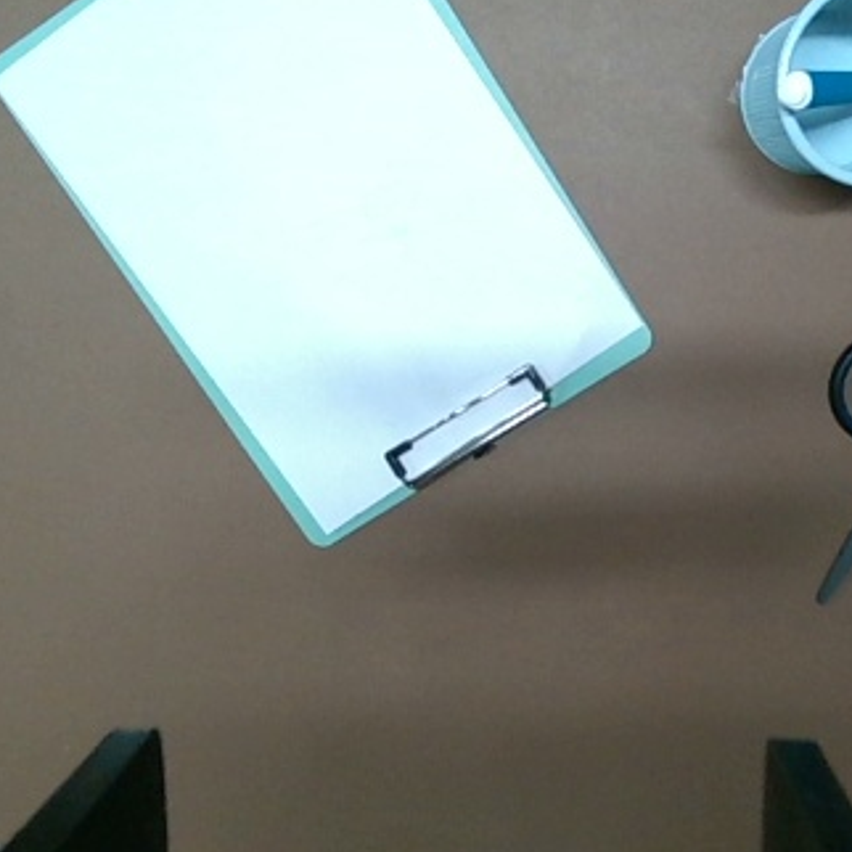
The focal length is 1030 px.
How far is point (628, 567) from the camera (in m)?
0.57
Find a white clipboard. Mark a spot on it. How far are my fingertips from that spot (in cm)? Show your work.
Where the fingertips would meet: pixel (473, 763), depth ≈ 16.4 cm
White clipboard: pixel (265, 109), depth ≈ 52.9 cm
Forward = object depth - fingertip depth = 52.9 - 16.4 = 36.5 cm
Right of the fingertips ≈ -13.2 cm
Down from the fingertips ≈ -20.5 cm
Straight-line distance = √(forward² + right² + down²) = √(36.5² + (-13.2)² + (-20.5)²) = 43.9 cm
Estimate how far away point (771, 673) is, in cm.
58.4
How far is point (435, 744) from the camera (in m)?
0.59
